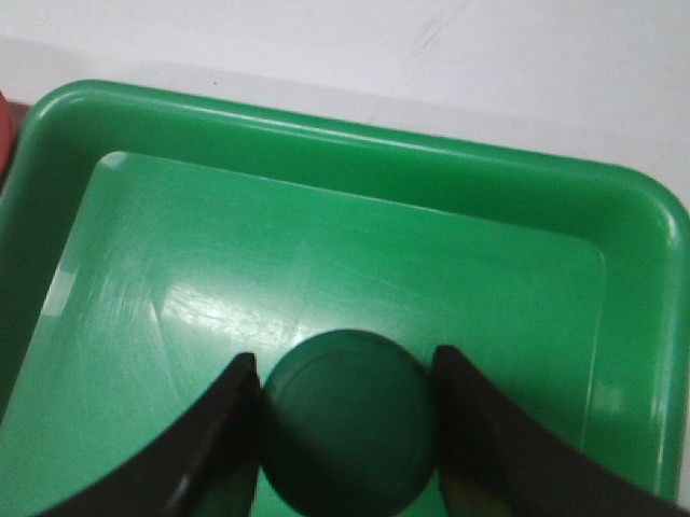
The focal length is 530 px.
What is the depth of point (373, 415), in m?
0.103
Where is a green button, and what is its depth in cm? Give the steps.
Pixel: (348, 417)
Opposite edges: (261, 423), (435, 423)
Size in pixels = 435 - 261 = 174 px
Real size ≈ 3.4 cm
Depth = focal length · real size / size in pixels = 530 · 3.4 / 174 = 10.4 cm
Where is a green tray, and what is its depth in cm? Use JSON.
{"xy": [540, 263], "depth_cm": 20.7}
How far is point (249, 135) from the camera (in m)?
0.208
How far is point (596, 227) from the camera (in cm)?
19.4
